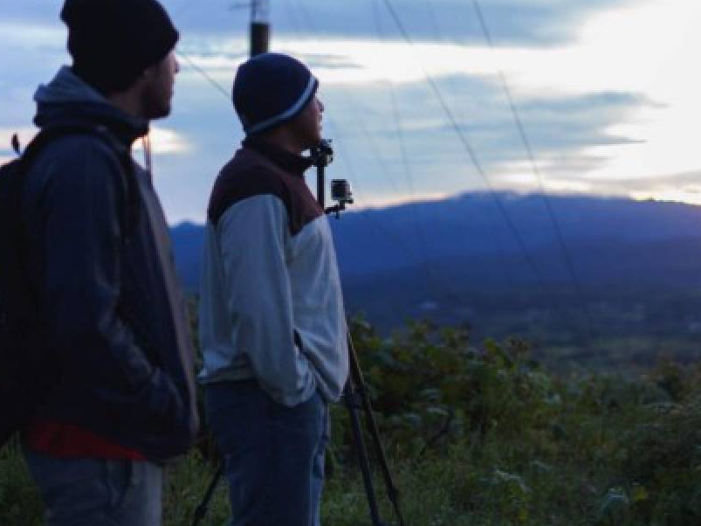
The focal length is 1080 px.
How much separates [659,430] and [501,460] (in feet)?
3.72

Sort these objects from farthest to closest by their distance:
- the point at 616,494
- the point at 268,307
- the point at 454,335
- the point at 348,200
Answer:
1. the point at 454,335
2. the point at 616,494
3. the point at 348,200
4. the point at 268,307

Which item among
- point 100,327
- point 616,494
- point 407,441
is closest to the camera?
point 100,327

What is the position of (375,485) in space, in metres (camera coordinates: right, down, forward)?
(0.16, 1.39, 6.83)

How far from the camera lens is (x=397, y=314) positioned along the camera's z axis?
77.6 m

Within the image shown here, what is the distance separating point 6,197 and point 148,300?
43 cm

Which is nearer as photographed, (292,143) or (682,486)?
(292,143)

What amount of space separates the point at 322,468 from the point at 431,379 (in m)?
5.20

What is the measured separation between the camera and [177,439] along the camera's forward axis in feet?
9.08

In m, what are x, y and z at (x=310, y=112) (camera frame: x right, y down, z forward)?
(-0.14, -0.54, 3.90)

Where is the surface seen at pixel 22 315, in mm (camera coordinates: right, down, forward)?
(-792, 127, 2654)

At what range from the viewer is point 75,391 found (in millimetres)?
2669

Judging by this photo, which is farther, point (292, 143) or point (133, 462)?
point (292, 143)

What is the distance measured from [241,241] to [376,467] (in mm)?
4232

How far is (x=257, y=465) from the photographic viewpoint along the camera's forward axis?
3.71 metres

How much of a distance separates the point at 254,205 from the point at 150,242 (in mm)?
849

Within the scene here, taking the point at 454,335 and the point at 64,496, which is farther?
the point at 454,335

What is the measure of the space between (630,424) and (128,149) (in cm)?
783

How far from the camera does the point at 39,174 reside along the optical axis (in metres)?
2.63

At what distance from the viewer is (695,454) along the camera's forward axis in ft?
23.9

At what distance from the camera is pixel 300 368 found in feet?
11.8

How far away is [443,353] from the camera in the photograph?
9.20 metres

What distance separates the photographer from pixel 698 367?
11988 mm
